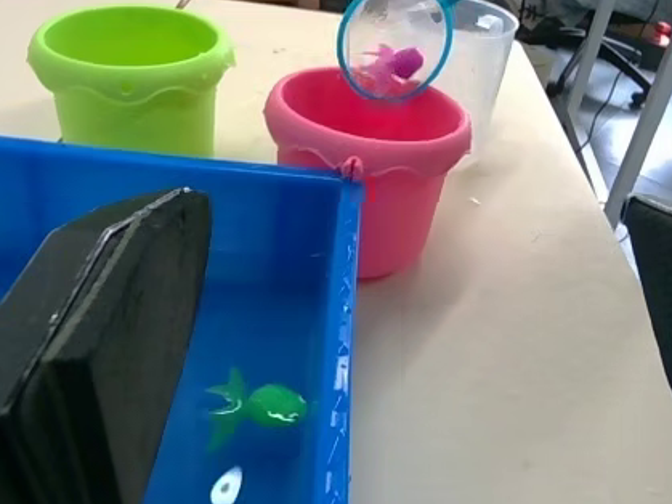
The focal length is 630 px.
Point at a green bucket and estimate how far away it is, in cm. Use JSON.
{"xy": [132, 73], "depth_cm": 32.9}
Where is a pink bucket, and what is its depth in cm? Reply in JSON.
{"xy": [406, 145], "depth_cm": 31.1}
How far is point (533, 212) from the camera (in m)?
0.438
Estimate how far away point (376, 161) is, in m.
0.307
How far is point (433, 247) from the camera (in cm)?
38.6
